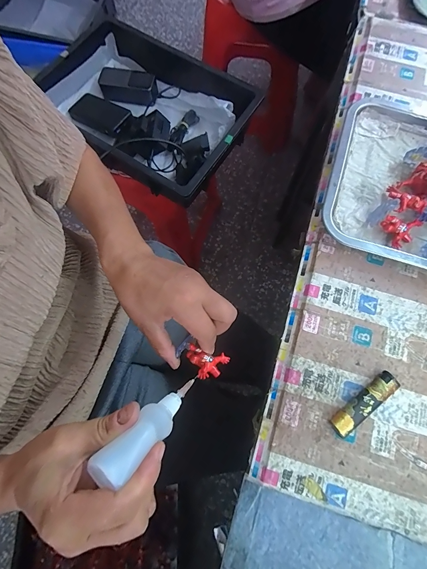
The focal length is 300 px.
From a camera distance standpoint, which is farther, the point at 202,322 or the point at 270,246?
the point at 270,246

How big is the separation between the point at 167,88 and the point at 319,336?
70.7 centimetres

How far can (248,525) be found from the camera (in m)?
0.269

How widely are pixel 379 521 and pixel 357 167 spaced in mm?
374

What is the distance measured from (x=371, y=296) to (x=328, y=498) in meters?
0.203

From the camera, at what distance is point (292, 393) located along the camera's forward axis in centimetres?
29.9

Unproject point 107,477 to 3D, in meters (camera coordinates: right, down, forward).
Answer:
(-0.067, 0.122, 0.188)

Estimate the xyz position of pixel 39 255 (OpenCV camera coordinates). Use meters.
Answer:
(-0.156, -0.026, 0.267)

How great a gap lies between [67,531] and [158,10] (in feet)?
6.602

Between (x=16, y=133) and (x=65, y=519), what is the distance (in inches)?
10.47

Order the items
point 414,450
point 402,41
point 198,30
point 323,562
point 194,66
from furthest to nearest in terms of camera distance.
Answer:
point 198,30, point 194,66, point 402,41, point 414,450, point 323,562

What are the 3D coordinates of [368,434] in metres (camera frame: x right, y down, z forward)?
(0.151, 0.147, 0.290)

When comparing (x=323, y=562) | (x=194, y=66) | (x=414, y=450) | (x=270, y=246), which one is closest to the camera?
(x=323, y=562)

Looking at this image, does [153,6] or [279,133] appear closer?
[279,133]

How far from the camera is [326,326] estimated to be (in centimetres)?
31.9

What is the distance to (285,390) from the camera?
11.87 inches

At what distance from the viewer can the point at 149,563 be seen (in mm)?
830

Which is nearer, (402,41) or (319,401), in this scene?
(319,401)

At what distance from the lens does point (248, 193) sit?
3.887 ft

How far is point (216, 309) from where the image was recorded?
0.279 m

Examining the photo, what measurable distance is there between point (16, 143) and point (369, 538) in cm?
44.3

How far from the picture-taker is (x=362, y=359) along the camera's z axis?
12.14 inches

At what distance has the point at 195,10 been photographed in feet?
4.876
